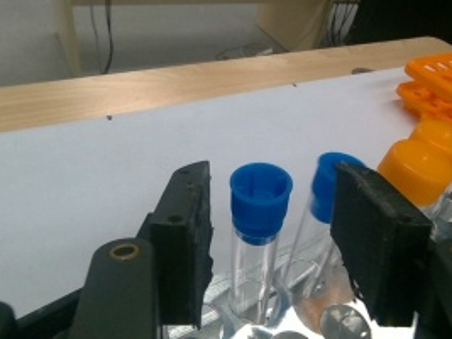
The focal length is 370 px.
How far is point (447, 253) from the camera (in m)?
0.068
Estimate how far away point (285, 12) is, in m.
1.969
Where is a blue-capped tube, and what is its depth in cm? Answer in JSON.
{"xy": [261, 182], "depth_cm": 8.9}
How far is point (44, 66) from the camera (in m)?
1.612
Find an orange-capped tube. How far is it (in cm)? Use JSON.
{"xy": [415, 168], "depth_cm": 11.1}
